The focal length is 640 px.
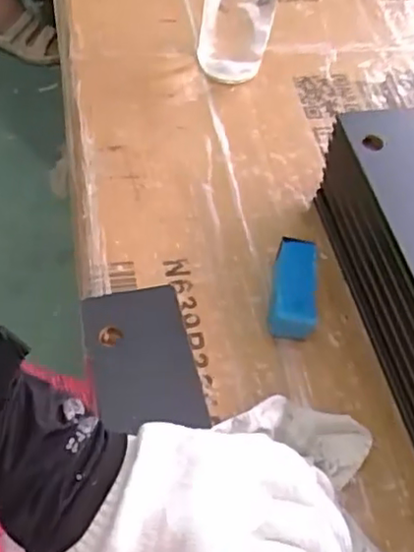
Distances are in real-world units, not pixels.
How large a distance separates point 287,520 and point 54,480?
0.353 ft

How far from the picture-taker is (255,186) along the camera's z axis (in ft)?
1.59

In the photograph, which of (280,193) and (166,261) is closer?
(166,261)

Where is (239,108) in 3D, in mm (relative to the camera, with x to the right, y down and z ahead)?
(27, -140, 524)

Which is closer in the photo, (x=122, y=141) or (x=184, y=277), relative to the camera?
(x=184, y=277)

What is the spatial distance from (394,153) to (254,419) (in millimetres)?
193

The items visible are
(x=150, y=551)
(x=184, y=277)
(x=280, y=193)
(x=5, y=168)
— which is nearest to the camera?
(x=150, y=551)

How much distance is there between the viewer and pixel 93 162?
48.1cm

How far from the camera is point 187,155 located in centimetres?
48.8

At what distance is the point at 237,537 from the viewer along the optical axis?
0.966ft

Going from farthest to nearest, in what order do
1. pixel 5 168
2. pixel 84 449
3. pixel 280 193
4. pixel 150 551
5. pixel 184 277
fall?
1. pixel 5 168
2. pixel 280 193
3. pixel 184 277
4. pixel 84 449
5. pixel 150 551

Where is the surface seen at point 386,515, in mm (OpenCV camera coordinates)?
(100, 132, 375)

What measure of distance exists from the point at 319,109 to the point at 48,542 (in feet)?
1.26

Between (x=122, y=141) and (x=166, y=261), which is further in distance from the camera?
(x=122, y=141)

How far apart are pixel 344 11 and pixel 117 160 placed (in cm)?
26.9

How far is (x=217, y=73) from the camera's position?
0.53 meters

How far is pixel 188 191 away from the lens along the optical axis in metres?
0.47

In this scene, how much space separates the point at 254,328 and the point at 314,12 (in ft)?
1.08

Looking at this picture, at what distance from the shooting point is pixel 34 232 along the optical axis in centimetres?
142.3

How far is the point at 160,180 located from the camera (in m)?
0.47

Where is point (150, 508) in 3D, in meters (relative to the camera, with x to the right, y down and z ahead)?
(-0.026, 0.104, 0.299)

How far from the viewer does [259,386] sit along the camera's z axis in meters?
0.41

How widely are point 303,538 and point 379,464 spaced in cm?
10.7
